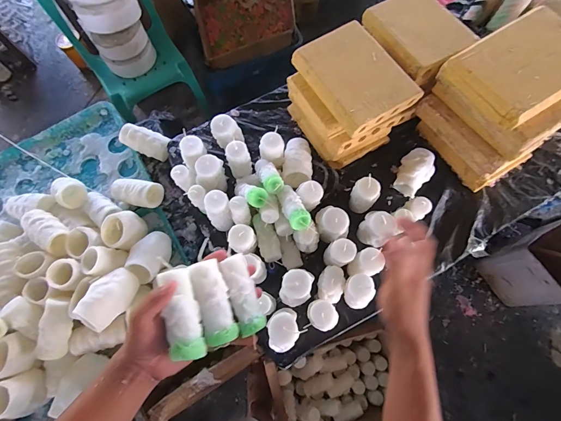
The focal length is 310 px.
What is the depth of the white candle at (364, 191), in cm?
67.0
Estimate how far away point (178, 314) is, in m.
0.35
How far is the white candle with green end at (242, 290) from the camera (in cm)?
41.6
